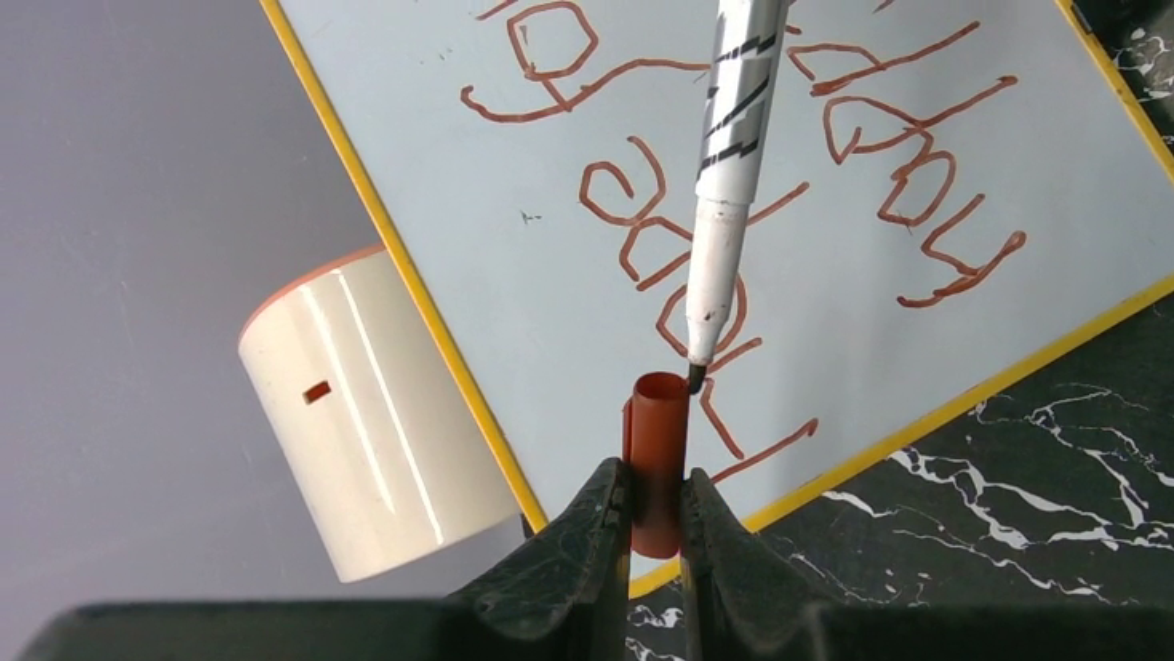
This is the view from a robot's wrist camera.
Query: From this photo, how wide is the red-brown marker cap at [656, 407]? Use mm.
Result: about 11 millimeters
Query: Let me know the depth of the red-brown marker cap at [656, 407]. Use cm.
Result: about 12.8 centimeters
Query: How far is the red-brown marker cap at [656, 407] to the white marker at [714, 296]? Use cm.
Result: about 2.5 centimeters
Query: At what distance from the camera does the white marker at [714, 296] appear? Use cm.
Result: about 11.6 centimeters
